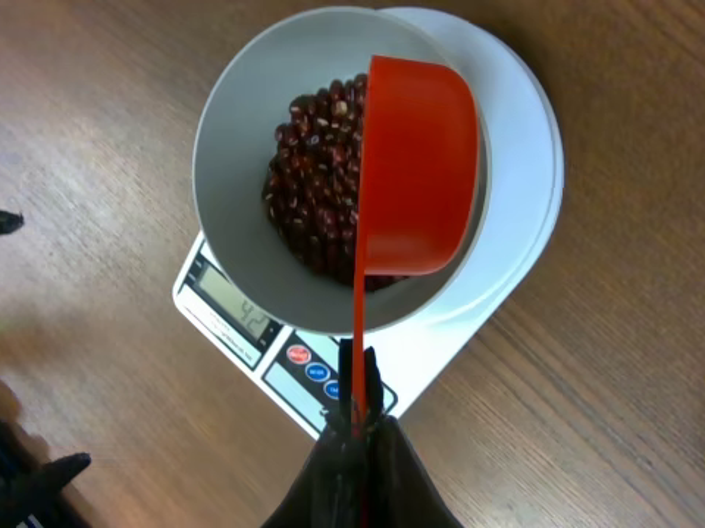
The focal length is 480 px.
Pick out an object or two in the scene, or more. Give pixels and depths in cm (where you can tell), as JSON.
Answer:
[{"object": "white bowl", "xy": [221, 163], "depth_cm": 20.8}, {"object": "orange-red scoop", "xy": [417, 163]}]

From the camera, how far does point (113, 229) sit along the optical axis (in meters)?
0.332

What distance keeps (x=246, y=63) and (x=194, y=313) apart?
0.162m

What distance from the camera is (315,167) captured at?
22.0 cm

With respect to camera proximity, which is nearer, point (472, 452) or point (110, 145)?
point (472, 452)

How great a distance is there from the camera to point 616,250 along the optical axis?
0.221 metres

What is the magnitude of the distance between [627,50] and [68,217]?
36.1 centimetres

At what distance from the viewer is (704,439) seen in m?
0.217

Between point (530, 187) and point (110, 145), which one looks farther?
point (110, 145)

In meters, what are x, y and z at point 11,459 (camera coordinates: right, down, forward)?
(-0.278, 0.160, 0.396)

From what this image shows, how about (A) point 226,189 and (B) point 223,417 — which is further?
(B) point 223,417

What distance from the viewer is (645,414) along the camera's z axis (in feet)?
0.738

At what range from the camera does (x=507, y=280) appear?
21.4 cm

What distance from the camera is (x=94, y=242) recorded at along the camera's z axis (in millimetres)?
340

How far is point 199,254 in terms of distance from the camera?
28.4 centimetres

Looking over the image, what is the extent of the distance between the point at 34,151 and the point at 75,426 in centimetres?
20.7

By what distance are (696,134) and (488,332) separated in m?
0.132

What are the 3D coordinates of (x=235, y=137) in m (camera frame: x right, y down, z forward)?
(-0.050, -0.055, 0.209)
